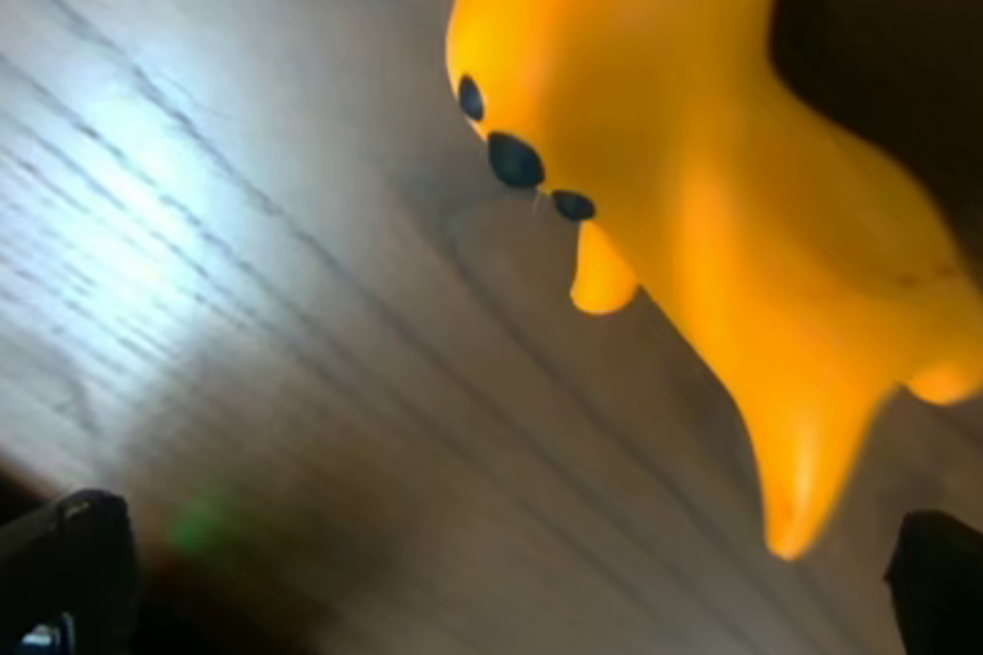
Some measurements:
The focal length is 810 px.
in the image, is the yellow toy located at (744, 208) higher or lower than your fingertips higher
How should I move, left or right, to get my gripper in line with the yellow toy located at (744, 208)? right
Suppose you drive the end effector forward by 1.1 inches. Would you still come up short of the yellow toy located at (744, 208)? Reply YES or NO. YES
